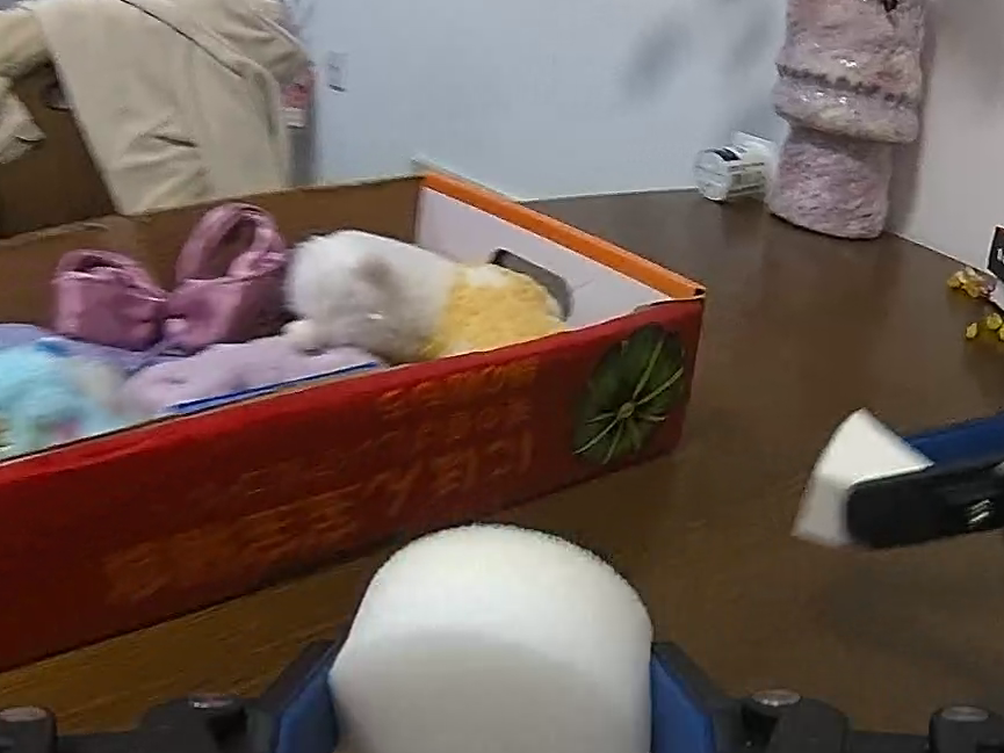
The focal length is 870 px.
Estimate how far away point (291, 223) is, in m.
0.458
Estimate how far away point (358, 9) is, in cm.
162.1
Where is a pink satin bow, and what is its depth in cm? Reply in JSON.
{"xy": [223, 304], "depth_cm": 37.7}
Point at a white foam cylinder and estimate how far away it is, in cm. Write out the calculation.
Location: (497, 703)
Opposite edges: (331, 689), (650, 693)
Span in the image = sqrt((650 - 331)^2 + (693 - 689)^2) = 319 px
Actual span: about 5.0 cm
Distance from the camera = focal length * actual span / span in the image = 870 * 5.0 / 319 = 13.6 cm
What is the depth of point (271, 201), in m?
0.447
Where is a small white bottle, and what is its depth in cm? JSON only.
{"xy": [735, 169], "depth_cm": 75.4}
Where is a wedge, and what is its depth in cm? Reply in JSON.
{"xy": [845, 471], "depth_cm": 22.0}
